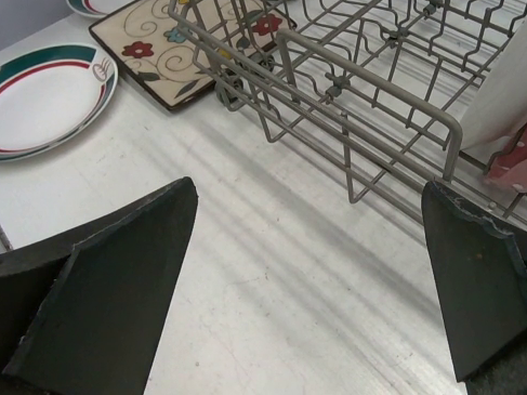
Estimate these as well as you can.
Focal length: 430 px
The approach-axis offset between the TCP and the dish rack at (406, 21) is 0.378 m.
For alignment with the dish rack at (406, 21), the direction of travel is right.
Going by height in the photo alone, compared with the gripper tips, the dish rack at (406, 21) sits higher.
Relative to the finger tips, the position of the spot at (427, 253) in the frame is lower.
